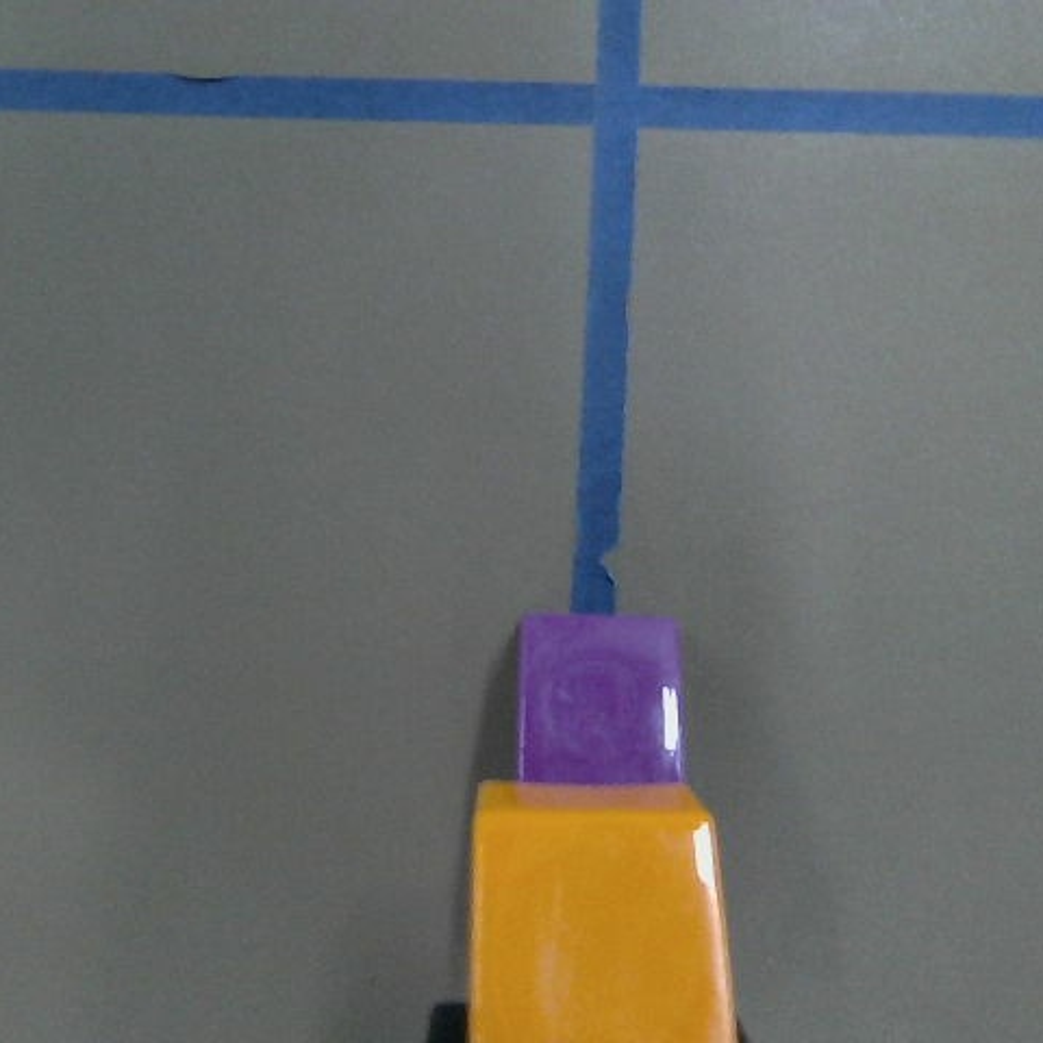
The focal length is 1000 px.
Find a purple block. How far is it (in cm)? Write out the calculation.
Location: (602, 694)
Edge pixels: (518, 699), (683, 699)
Apparent size = 683 - 518 = 165 px
Actual size: about 3.1 cm
Depth = focal length * actual size / apparent size = 1000 * 3.1 / 165 = 18.8 cm
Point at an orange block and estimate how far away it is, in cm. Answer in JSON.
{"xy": [602, 907], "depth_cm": 13.9}
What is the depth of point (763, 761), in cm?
21.6
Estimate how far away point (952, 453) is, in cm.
22.1
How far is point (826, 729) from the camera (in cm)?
21.6
